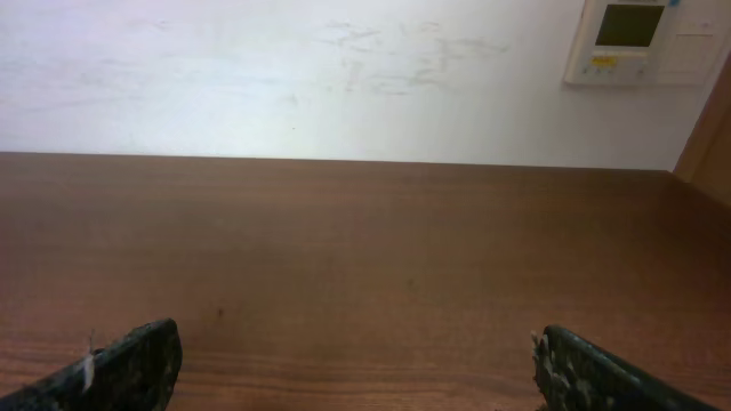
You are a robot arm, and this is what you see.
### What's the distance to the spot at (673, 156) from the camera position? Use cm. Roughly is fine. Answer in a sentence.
The spot at (673, 156) sits 64 centimetres from the camera.

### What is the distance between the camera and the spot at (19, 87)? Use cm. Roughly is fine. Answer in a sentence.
The camera is separated from the spot at (19, 87) by 56 centimetres.

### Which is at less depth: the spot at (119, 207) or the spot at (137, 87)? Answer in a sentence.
Looking at the spot at (119, 207) and the spot at (137, 87), what sits nearer the lens is the spot at (119, 207).

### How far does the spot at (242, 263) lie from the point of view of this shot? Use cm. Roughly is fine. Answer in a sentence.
The spot at (242, 263) sits 39 centimetres from the camera.

